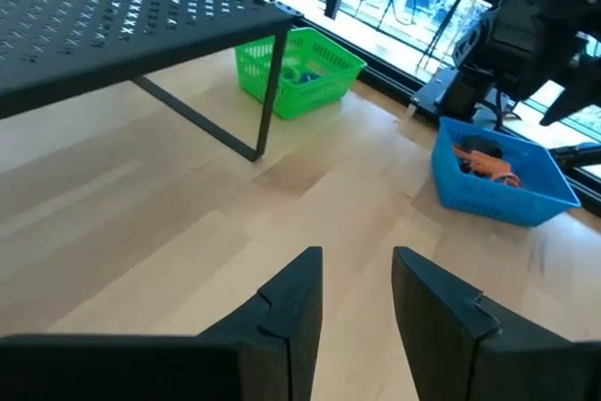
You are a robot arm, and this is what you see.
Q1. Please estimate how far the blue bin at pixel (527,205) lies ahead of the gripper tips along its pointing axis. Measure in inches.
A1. About 11.3 in, forward only.

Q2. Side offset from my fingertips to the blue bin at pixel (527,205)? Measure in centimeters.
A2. I'd say 21.8 cm to the right.

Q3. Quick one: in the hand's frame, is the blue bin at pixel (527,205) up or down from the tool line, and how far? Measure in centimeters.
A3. You'd move 9.0 cm down.

